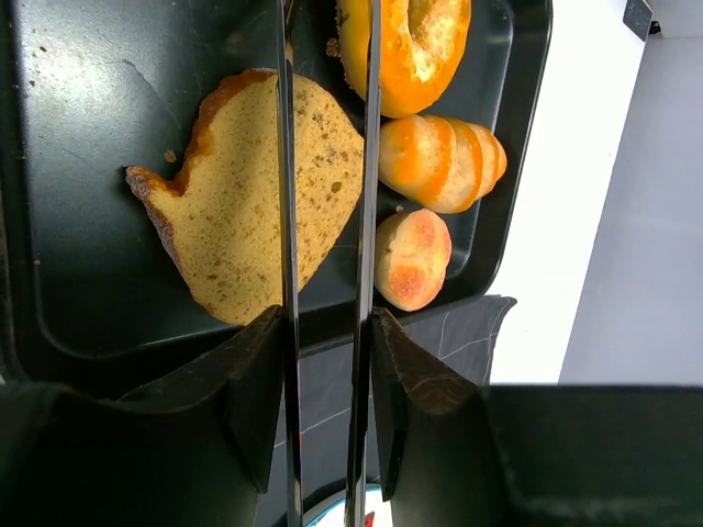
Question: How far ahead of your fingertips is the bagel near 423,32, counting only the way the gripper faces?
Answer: About 0.140 meters

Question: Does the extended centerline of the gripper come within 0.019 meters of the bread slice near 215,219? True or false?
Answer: False

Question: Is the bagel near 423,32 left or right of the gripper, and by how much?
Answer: Right 0.043 meters

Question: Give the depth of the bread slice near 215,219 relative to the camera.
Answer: About 0.172 meters

